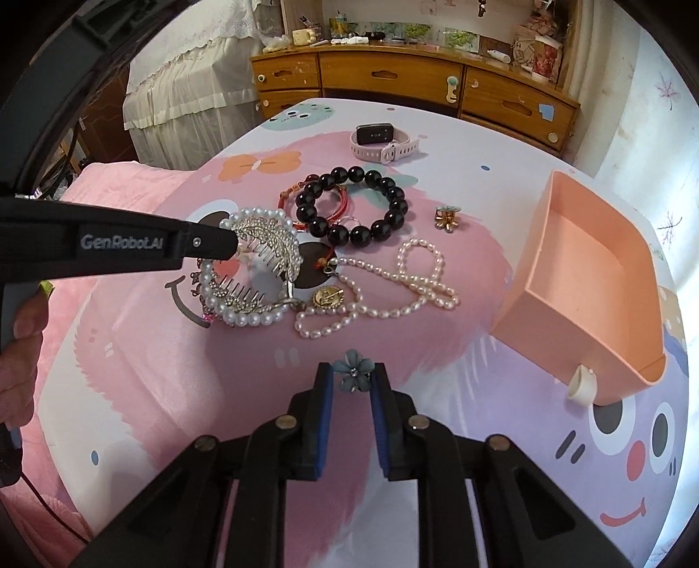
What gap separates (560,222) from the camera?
0.636 ft

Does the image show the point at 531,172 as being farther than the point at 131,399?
Yes

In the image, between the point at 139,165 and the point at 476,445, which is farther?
the point at 139,165

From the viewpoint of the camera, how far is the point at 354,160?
0.252m

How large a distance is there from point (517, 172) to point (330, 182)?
22.0 cm

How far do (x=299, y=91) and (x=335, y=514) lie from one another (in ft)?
3.777

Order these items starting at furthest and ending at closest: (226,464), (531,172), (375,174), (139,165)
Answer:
(139,165) > (531,172) > (375,174) > (226,464)

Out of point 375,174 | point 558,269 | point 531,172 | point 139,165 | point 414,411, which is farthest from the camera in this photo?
point 139,165

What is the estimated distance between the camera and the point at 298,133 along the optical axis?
11.86 inches

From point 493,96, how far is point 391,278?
753 mm

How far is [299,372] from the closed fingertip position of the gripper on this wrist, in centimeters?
3.4

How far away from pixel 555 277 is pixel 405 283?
125 mm

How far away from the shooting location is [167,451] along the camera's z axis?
0.119 m

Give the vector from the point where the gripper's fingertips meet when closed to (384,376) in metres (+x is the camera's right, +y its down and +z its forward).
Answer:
(0.013, -0.005, -0.022)

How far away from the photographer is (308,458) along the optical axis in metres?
0.066

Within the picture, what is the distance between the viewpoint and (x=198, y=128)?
1.015 metres

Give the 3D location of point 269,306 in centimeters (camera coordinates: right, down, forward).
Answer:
(-5.1, 0.3, 16.5)

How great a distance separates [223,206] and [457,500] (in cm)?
27.5

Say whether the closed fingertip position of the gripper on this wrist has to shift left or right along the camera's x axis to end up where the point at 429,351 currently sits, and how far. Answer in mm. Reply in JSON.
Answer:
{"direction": "right", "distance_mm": 44}

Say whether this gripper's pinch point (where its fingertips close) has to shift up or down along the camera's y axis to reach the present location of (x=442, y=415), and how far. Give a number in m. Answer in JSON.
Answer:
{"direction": "down", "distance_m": 0.024}

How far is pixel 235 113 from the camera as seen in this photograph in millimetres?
911

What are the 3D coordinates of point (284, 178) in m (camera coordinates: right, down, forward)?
(-0.066, -0.124, 0.243)

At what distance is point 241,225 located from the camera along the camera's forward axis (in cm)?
15.5

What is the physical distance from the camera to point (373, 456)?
0.119 metres

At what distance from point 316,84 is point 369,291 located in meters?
0.973

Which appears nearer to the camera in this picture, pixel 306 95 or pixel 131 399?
pixel 131 399

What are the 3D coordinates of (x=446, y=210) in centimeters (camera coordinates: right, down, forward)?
(7.4, -7.0, 18.9)
